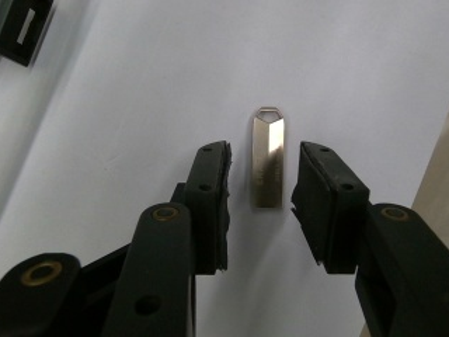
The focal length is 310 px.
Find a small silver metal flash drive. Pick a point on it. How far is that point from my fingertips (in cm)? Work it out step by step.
Where the fingertips would meet: at (270, 188), depth ≈ 11.4 cm
Small silver metal flash drive: at (267, 122), depth ≈ 11.7 cm
Forward = object depth - fingertip depth = 11.7 - 11.4 = 0.3 cm
Right of the fingertips ≈ -0.1 cm
Down from the fingertips ≈ -2.5 cm
Straight-line distance = √(forward² + right² + down²) = √(0.3² + (-0.1)² + (-2.5)²) = 2.5 cm
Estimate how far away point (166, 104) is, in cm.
11.8
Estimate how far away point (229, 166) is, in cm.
11.4
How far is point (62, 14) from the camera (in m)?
0.114
